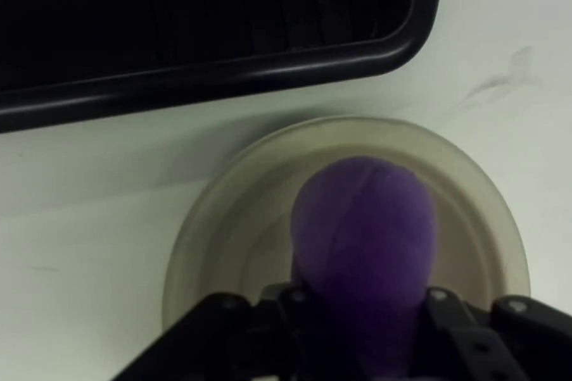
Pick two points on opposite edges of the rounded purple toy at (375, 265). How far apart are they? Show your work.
Real size: about 4.0 cm
Edges: (292, 244), (428, 279)
Size in pixels = sqrt((428 - 292)^2 + (279 - 244)^2) = 140 px
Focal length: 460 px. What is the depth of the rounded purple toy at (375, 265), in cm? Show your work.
Depth = focal length * real size / size in pixels = 460 * 4.0 / 140 = 13.1 cm
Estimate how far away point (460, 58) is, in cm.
23.6
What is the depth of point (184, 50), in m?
0.21
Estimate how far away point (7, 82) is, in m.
0.20
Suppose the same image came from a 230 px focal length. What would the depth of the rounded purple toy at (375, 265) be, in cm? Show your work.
Depth = focal length * real size / size in pixels = 230 * 4.0 / 140 = 6.6 cm
